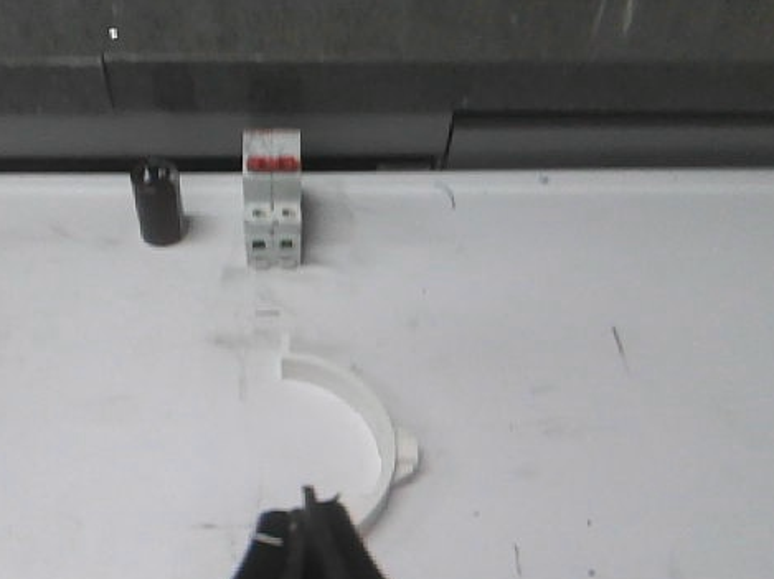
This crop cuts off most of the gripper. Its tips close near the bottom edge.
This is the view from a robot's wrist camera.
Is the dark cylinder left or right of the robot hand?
I'm going with left.
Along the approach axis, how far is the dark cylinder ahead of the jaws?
16.1in.
